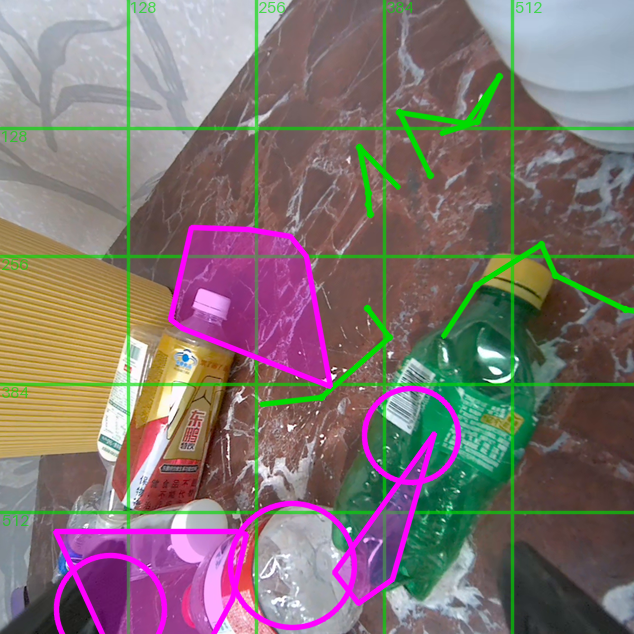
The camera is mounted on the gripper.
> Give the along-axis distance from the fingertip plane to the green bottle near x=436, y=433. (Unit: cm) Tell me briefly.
Approx. 8.6 cm.
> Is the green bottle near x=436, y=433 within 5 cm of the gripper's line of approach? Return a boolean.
false
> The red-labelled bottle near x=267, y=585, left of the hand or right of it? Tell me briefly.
Left!
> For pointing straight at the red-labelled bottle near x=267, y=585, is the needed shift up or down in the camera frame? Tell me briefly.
Down, toward the red-labelled bottle near x=267, y=585.
